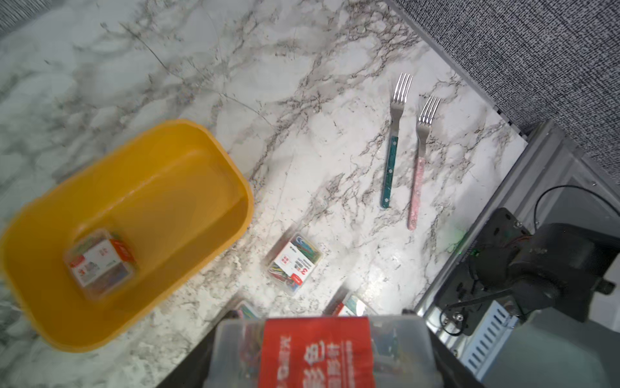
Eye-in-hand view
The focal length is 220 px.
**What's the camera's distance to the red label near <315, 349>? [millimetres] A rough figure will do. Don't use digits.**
fifty-seven millimetres

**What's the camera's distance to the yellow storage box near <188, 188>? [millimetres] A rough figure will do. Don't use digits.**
three hundred three millimetres

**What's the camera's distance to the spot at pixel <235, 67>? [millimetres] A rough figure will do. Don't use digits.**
three hundred forty-two millimetres

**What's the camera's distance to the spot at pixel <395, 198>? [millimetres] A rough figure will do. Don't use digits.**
three hundred fifty-two millimetres

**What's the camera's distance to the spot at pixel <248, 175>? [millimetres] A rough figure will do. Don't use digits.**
three hundred twenty-one millimetres

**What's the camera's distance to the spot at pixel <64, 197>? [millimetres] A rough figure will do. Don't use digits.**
two hundred forty-four millimetres

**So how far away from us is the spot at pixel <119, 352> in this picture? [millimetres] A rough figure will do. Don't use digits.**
two hundred sixty-five millimetres

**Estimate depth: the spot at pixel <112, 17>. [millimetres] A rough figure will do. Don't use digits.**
three hundred twenty-three millimetres

